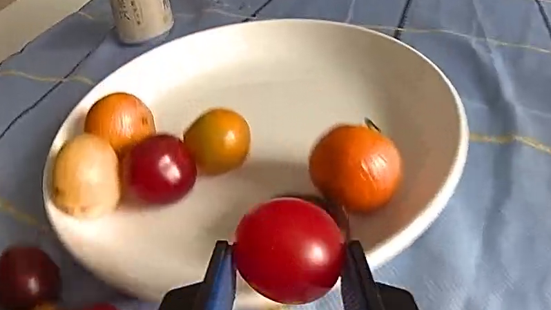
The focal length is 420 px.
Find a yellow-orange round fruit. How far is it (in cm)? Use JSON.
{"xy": [355, 166], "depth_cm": 19.2}
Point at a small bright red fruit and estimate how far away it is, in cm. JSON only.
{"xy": [286, 241], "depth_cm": 10.9}
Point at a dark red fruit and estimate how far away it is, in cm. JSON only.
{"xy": [25, 275], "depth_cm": 17.7}
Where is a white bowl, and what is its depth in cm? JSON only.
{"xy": [294, 76], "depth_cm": 32.8}
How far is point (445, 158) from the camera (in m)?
0.208
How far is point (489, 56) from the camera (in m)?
0.343
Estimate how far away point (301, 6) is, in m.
0.466
